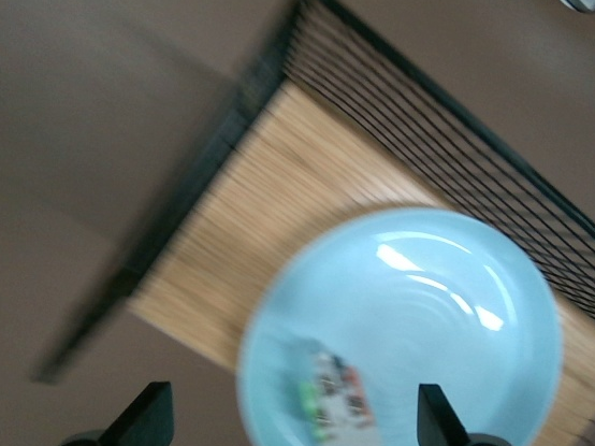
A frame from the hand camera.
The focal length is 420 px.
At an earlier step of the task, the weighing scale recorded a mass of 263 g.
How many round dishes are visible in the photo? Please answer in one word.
One
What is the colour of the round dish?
Light blue
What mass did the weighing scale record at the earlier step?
The weighing scale recorded a mass of 263 g.
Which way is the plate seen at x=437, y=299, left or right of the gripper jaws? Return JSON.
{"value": "right"}
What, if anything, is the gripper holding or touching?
The gripper does not appear to be holding anything.
